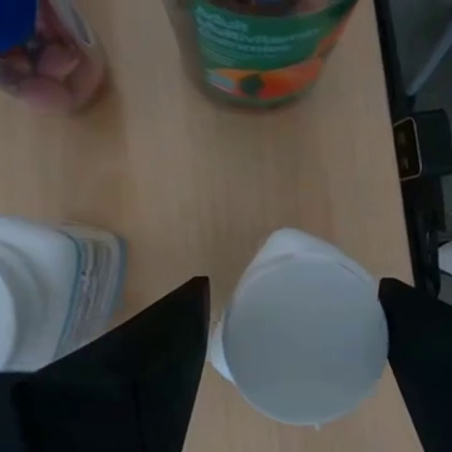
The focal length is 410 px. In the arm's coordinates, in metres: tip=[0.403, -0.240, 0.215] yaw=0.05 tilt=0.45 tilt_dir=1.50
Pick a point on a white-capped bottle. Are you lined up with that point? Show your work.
White-capped bottle: at (306, 329)
Where the gripper would land: (301, 300)
Gap right in the image: about -0.001 m
Gap up in the image: about -0.005 m
Image right, in the arm's axes = (cos(yaw), sin(yaw)) = (cos(0.05), sin(0.05)) = (0.999, 0.050)
Image up, in the arm's axes = (-sin(yaw), cos(yaw)) = (-0.050, 0.999)
Move = gap right * image right + gap up * image up = -0.001 * (0.999, 0.050) + (-0.005) * (-0.050, 0.999) = (-0.001, -0.005) m
Target = tip + move = (0.403, -0.240) + (-0.001, -0.005) = (0.402, -0.245) m
Length of the move = sqrt((-0.001)^2 + (-0.005)^2) = 0.005 m
Lined up (within 0.02 m)? 0.005 < 0.02, so yes
